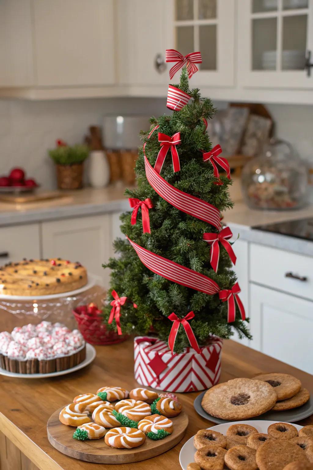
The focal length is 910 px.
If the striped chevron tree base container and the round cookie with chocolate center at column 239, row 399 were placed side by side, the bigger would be the striped chevron tree base container.
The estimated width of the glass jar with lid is twenty-four centimetres.
